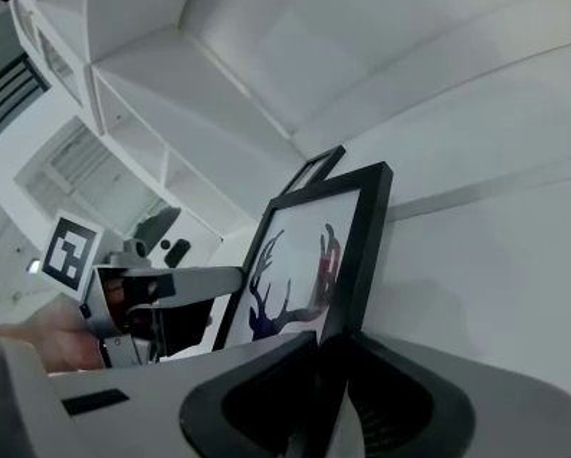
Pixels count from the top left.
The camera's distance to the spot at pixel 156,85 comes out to 389 millimetres.
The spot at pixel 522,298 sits 64 millimetres from the camera.
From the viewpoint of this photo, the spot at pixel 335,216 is 141 millimetres away.
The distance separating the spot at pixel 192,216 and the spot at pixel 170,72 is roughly 944 millimetres.
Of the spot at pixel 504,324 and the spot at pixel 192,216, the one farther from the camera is the spot at pixel 192,216.
